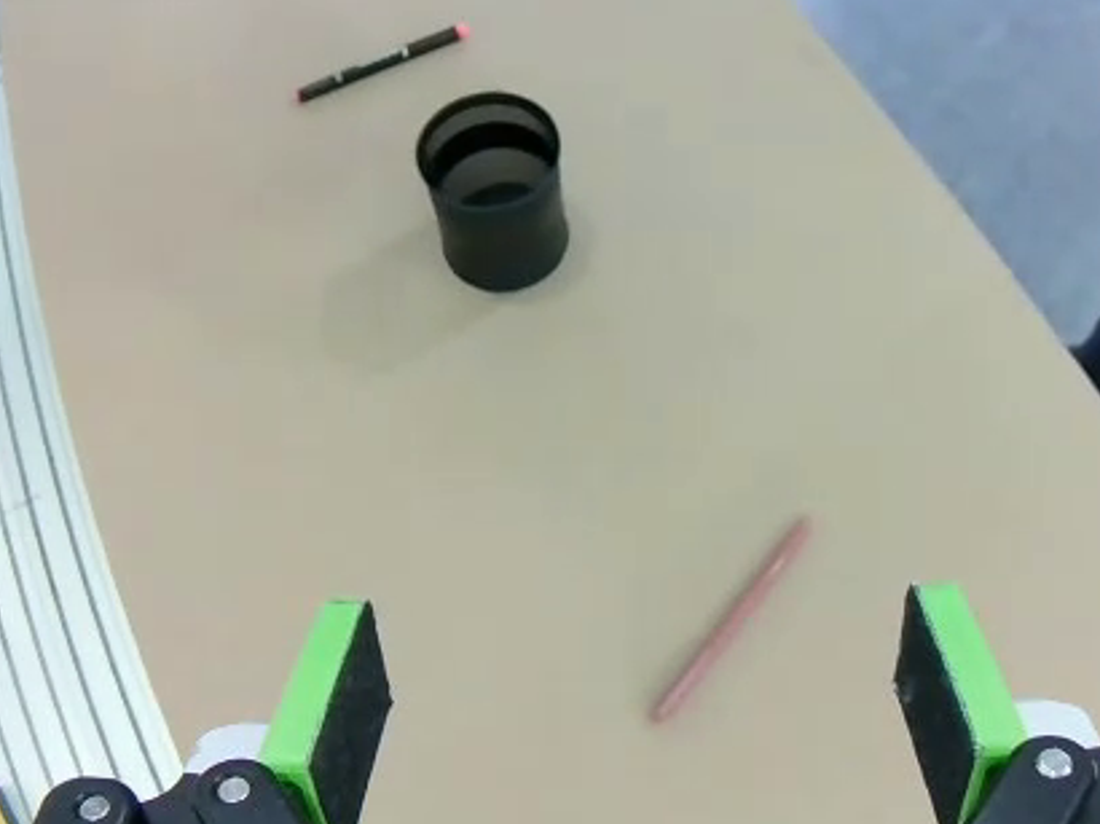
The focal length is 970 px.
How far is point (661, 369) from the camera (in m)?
0.589
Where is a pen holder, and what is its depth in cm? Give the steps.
Position in the image: (492, 143)
Edge pixels: (472, 95), (528, 286)
Span in the image = √((528 - 472)² + (286 - 95)²) = 199 px
Physical span ≈ 12.2 cm
Distance = focal length · physical span / span in the image = 970 · 12.2 / 199 = 59.5 cm
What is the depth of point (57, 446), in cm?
69.7
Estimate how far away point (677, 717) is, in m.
0.502
